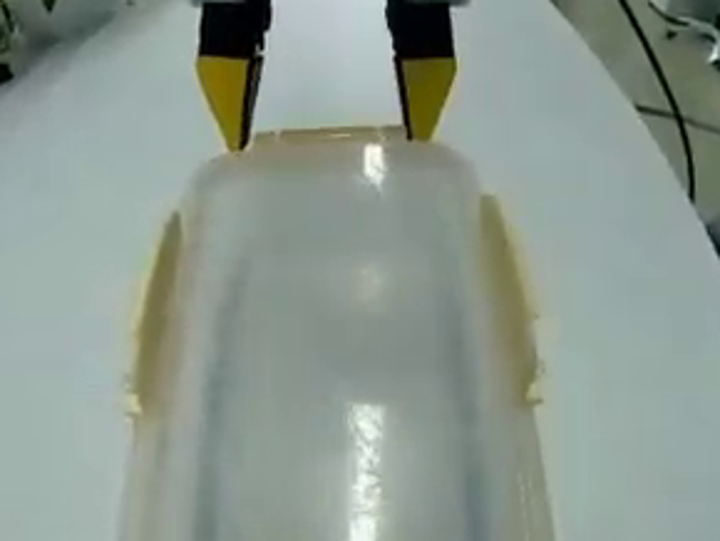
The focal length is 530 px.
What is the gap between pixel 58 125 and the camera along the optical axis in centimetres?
38.5

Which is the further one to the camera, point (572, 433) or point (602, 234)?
point (602, 234)

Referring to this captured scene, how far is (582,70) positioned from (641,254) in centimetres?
23.0

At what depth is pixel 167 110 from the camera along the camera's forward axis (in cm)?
37.4

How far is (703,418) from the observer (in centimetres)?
20.3

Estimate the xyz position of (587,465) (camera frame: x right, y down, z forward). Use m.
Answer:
(0.094, 0.074, 0.190)

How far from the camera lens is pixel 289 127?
1.128ft

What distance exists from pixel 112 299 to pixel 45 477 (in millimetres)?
98

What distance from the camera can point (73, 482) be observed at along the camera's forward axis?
0.612 ft

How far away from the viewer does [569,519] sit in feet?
0.575

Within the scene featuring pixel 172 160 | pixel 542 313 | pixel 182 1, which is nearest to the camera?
pixel 542 313

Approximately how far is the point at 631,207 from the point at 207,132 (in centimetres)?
27.7

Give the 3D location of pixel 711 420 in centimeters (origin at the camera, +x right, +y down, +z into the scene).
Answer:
(16.8, 5.9, 20.2)

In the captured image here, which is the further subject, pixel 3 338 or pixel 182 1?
pixel 182 1

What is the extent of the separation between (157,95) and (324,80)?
0.436 ft

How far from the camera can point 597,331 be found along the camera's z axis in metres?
0.233

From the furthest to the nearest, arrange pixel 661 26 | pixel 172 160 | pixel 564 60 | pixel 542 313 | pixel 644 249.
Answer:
pixel 661 26 > pixel 564 60 > pixel 172 160 > pixel 644 249 > pixel 542 313

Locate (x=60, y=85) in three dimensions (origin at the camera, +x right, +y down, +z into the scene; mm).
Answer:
(-286, -204, 443)

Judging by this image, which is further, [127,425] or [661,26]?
[661,26]

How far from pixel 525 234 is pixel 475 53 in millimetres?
226

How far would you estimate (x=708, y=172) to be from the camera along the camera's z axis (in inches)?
71.96

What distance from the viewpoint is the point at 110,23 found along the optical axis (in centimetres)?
54.6

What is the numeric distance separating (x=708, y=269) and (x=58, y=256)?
0.382 meters
